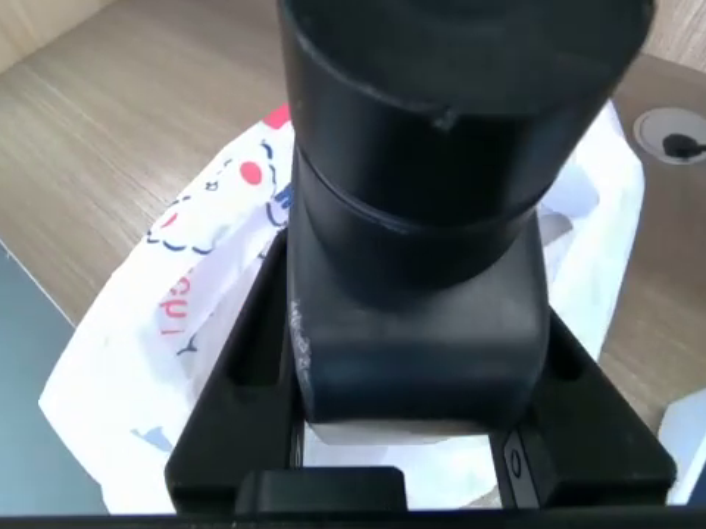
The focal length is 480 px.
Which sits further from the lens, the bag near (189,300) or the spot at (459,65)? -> That's the bag near (189,300).
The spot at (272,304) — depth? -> 97 millimetres, roughly.
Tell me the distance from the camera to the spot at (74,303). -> It's about 363 millimetres away.
